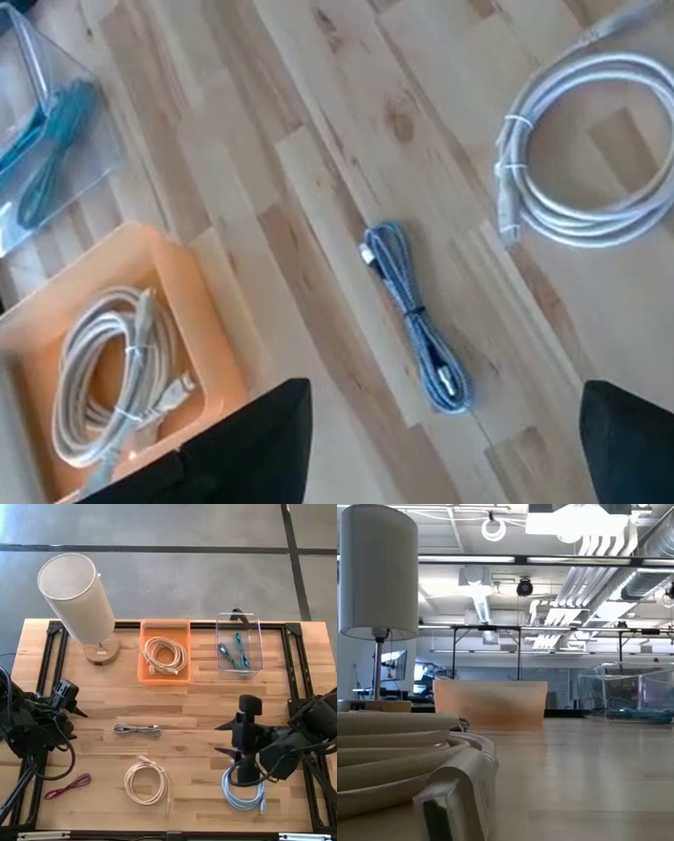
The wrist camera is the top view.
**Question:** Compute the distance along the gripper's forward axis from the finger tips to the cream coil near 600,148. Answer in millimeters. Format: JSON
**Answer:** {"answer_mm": 336}

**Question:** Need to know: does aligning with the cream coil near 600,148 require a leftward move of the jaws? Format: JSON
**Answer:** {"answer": false}

